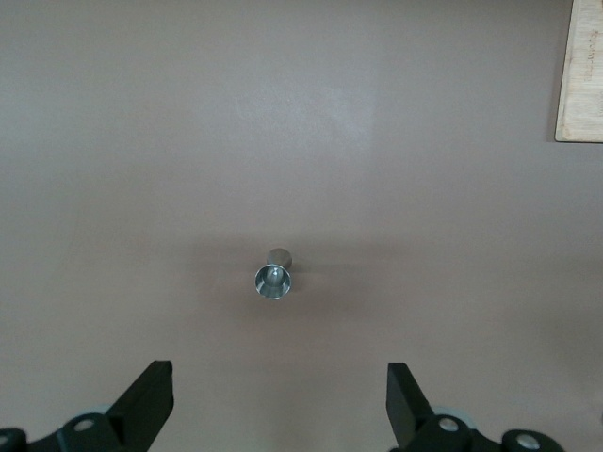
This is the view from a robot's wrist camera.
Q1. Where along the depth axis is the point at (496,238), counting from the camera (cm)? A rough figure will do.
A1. 58 centimetres.

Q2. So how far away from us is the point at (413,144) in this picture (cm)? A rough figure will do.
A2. 56 centimetres.

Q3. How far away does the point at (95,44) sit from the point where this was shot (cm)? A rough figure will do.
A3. 53 centimetres.

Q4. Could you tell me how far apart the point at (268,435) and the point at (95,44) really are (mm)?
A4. 698 millimetres.

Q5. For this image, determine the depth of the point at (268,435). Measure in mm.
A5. 653 millimetres.

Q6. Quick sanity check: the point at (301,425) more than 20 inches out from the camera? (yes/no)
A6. Yes.

